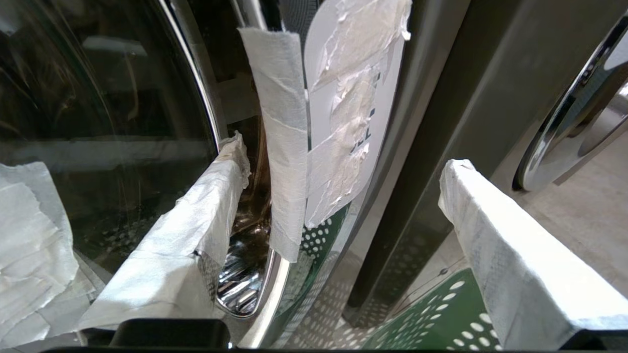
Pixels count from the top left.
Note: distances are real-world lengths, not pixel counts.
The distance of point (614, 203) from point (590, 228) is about 16.6 cm.
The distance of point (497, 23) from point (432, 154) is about 8.9 cm.
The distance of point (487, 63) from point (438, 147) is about 6.2 cm.
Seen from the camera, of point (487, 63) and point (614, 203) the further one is point (614, 203).
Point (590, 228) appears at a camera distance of 81.6 cm.
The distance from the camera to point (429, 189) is 25.2 cm.
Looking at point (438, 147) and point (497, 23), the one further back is point (438, 147).
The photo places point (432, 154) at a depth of 22.6 cm.
